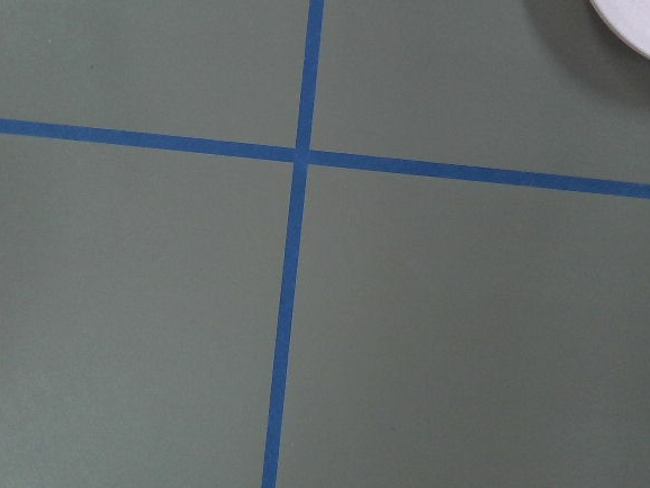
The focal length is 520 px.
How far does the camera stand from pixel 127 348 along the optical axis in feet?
1.196

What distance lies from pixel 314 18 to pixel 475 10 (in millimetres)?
107

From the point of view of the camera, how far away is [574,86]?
13.72 inches

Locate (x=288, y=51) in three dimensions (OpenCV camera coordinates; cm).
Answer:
(-2.5, -13.1, 35.4)

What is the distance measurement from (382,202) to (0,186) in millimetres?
267

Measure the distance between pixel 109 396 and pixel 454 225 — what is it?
26.8 centimetres

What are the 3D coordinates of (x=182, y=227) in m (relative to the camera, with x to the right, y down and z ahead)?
(-0.098, -0.011, 0.361)

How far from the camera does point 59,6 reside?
35.8 cm

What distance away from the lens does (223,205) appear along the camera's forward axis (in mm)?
359

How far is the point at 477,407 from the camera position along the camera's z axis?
35.8cm

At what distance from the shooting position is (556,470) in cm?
35.8

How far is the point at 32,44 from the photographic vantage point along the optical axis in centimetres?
36.0

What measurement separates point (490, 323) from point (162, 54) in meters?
0.290

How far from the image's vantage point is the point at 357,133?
355 millimetres

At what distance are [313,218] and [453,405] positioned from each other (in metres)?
0.161

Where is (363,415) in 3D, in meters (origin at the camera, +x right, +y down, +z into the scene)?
(0.027, 0.119, 0.361)

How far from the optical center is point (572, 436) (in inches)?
14.04

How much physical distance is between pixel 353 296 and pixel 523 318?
116 millimetres
